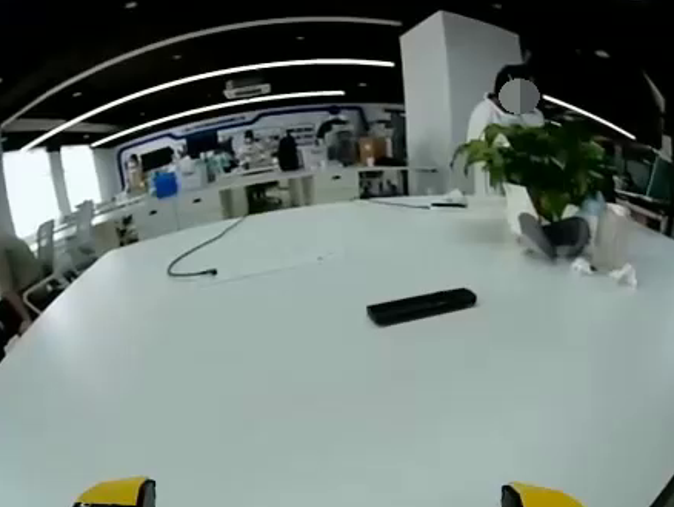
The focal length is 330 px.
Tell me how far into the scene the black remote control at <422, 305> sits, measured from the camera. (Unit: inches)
15.7 inches.

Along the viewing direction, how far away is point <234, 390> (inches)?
The camera is 11.3 inches from point <234, 390>.

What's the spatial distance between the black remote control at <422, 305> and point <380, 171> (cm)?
Somewhere around 284.6 centimetres.

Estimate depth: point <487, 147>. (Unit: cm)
68.4 centimetres.

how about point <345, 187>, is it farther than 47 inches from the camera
yep

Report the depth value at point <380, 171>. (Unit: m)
It's about 3.092 metres away.

